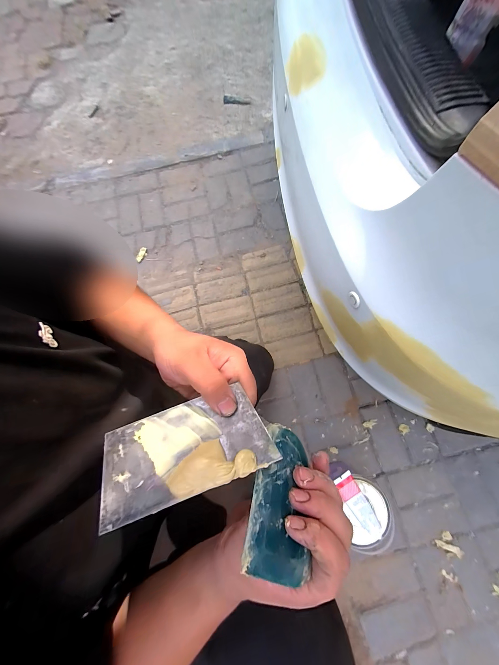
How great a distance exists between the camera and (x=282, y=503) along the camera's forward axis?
18.9 cm

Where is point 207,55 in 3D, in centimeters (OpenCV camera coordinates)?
(-24.7, -161.3, 141.9)

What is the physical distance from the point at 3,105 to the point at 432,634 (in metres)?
2.816

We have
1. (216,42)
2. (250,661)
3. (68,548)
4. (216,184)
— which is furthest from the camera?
(216,42)

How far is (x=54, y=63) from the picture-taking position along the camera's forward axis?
1414mm

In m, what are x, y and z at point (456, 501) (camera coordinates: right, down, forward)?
(0.625, 0.511, 0.735)

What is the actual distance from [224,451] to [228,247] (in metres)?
0.955

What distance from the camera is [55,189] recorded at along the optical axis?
45.32 inches

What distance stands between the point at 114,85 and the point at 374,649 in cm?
255.7

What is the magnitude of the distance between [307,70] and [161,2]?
7.321 feet

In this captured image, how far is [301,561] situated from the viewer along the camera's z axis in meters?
0.177

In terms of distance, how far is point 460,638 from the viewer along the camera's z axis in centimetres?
64.9

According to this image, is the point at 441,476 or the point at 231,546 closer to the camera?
the point at 231,546

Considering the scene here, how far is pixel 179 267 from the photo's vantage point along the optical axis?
3.328ft

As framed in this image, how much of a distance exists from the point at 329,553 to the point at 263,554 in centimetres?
4.7

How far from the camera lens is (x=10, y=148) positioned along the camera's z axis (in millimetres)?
1281

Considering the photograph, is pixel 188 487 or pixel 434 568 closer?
pixel 188 487

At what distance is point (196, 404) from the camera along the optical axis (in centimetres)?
22.5

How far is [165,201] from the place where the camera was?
111.6 cm

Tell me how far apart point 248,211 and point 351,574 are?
4.328 feet

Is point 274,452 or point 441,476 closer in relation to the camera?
point 274,452

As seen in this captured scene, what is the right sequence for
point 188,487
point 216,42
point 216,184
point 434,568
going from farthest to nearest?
point 216,42 > point 216,184 > point 434,568 > point 188,487

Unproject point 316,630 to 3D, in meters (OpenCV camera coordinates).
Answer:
(0.080, 0.359, 0.293)
